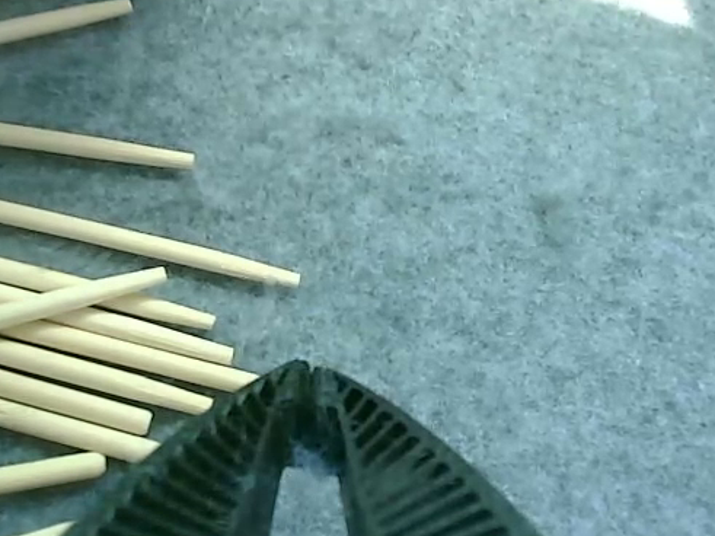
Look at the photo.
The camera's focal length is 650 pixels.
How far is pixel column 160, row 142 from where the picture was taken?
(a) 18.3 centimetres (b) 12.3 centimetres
a
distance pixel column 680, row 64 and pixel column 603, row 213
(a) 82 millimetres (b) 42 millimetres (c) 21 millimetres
a
